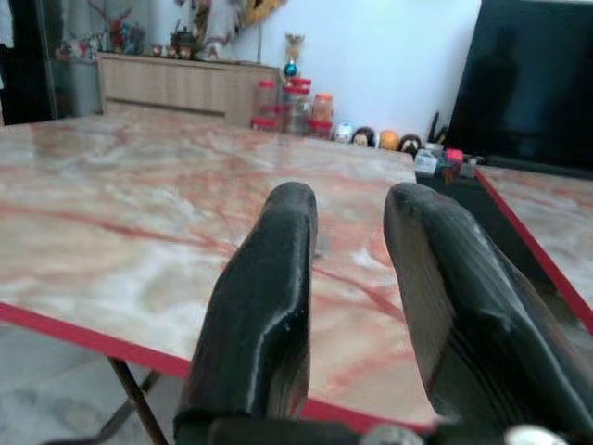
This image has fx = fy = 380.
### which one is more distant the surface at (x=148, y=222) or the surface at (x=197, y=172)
From the camera's viewpoint, the farther of the surface at (x=148, y=222) and the surface at (x=197, y=172) is the surface at (x=197, y=172).

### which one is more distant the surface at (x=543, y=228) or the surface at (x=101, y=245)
From the camera's viewpoint, the farther of the surface at (x=543, y=228) and the surface at (x=101, y=245) is the surface at (x=543, y=228).

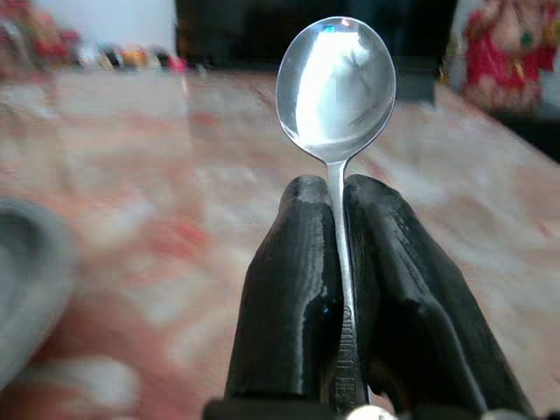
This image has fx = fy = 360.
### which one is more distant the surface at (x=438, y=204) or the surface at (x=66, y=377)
From the camera's viewpoint, the farther of the surface at (x=438, y=204) and the surface at (x=66, y=377) is the surface at (x=438, y=204).

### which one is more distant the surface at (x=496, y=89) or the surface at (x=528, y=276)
From the camera's viewpoint, the farther of the surface at (x=496, y=89) and the surface at (x=528, y=276) is the surface at (x=496, y=89).

